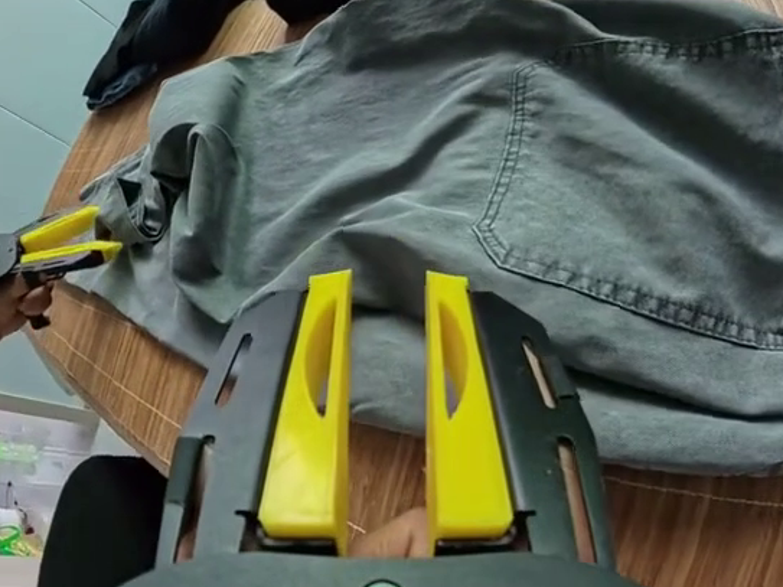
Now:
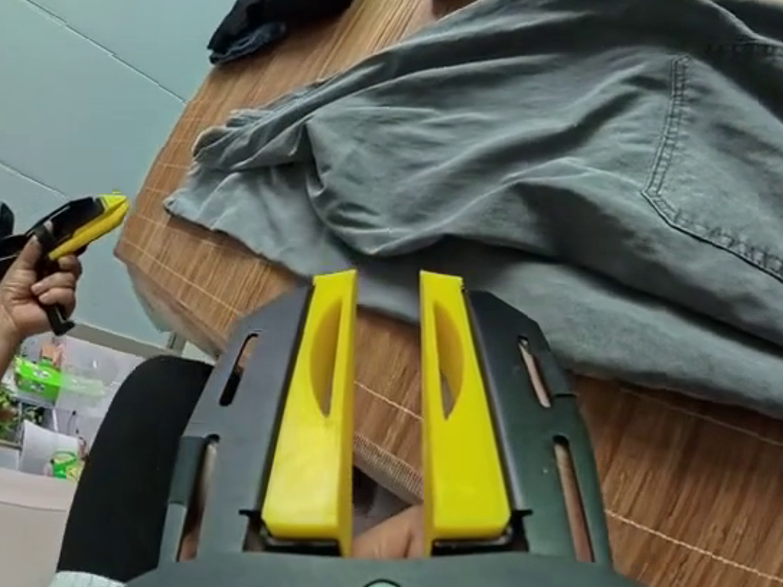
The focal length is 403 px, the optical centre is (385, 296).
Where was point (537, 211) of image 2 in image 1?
[361, 260]
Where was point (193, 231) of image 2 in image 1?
[75, 294]
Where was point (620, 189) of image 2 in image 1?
[447, 228]
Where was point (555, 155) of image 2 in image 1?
[391, 191]
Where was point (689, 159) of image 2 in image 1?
[530, 181]
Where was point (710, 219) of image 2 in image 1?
[546, 253]
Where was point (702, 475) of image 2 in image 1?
hidden
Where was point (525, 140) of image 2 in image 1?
[360, 179]
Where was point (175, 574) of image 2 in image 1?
on the gripper
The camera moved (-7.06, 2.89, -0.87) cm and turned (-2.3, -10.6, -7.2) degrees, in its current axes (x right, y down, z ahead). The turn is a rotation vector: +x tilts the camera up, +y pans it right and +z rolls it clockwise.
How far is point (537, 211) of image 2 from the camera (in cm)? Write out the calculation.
Match in image 1: (361, 260)
Lens distortion: too large to triangulate
Depth by eye ≈ 27.3 cm
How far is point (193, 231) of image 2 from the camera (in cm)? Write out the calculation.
Match in image 1: (75, 294)
Lens distortion: too large to triangulate
Depth by eye ≈ 68.5 cm
